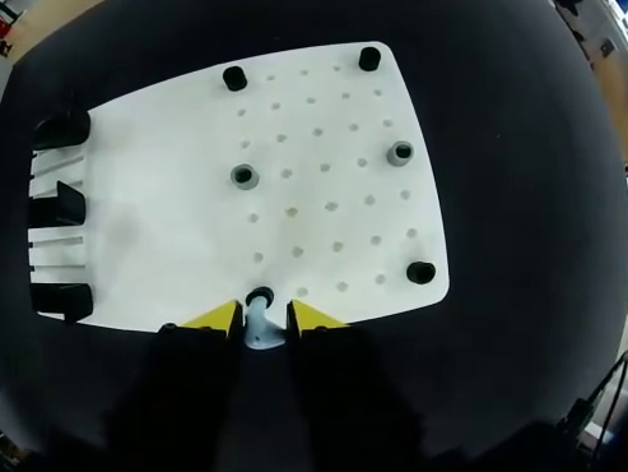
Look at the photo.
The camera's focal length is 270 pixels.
Query: please estimate depth for the white board at <315, 163>
Roughly is fine.
Result: 13 centimetres
Query: How far back from the lens is the spot at pixel <178, 260>? Roughly is fine.
Result: 13 centimetres
Query: Give the depth of the spot at pixel <99, 132> relative to the camera. Roughly is fine.
Result: 13 centimetres
Query: Is the spot at pixel <77, 243> at less than 9.7 centimetres from the camera? Reply YES or NO.
Result: NO
